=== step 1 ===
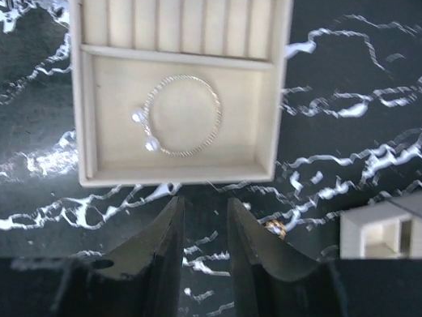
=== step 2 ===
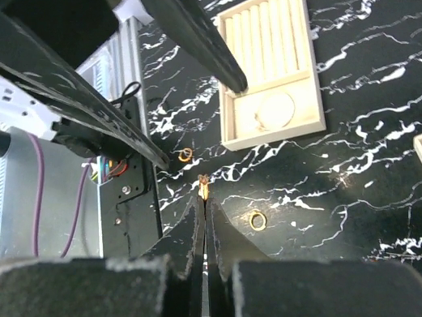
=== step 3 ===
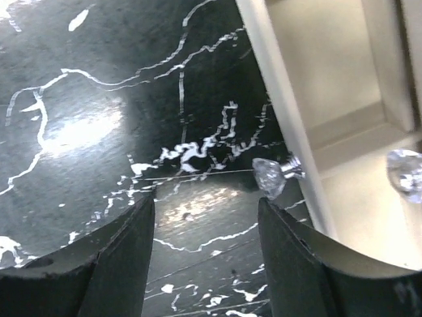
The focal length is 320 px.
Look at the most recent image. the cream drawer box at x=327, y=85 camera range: 13.8 centimeters
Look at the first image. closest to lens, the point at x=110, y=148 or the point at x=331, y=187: the point at x=110, y=148
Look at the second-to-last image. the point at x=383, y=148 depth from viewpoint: 35.3 centimeters
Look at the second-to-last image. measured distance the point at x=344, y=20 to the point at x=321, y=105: 13.0 centimeters
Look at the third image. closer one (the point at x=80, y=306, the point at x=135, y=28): the point at x=80, y=306
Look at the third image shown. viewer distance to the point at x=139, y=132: 14.4 centimeters
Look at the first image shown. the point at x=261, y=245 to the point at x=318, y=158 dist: 20.2 centimeters
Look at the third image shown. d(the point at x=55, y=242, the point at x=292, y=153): 12.8 centimeters
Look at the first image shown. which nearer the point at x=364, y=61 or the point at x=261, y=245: the point at x=261, y=245
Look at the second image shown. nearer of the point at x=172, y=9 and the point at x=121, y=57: the point at x=172, y=9
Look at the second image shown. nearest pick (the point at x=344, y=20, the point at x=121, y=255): the point at x=344, y=20
